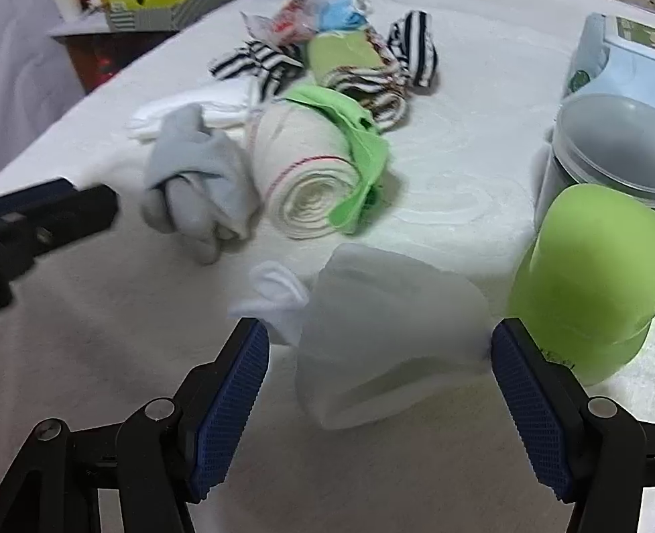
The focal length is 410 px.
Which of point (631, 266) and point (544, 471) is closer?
point (544, 471)

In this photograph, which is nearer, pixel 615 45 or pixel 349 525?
pixel 349 525

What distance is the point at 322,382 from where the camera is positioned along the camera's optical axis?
0.121m

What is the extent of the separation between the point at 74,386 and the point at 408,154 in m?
0.216

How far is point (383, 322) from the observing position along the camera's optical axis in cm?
11.7

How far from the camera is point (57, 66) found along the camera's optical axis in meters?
0.858

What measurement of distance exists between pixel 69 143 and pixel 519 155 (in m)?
0.355

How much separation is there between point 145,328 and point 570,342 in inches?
6.86

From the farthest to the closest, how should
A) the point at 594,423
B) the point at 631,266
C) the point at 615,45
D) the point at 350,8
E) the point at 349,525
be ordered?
1. the point at 350,8
2. the point at 615,45
3. the point at 349,525
4. the point at 631,266
5. the point at 594,423

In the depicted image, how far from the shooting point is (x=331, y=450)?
138 mm

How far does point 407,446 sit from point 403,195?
4.86 inches

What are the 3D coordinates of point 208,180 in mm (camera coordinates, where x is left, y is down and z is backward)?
(54, -37, -178)

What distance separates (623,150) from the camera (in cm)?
12.3

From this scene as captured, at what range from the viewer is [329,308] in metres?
0.123

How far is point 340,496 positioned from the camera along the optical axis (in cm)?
12.7

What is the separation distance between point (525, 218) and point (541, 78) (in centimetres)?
15.1

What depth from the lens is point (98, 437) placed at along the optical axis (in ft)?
0.248

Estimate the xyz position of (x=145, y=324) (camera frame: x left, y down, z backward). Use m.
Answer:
(0.087, 0.029, -0.182)

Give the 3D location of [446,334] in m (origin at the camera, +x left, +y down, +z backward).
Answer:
(-0.033, 0.020, -0.112)

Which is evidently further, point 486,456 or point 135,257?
point 135,257

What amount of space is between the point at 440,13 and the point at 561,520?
16.52 inches

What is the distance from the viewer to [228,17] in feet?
1.385

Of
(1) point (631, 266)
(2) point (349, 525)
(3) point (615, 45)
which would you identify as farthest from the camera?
(3) point (615, 45)
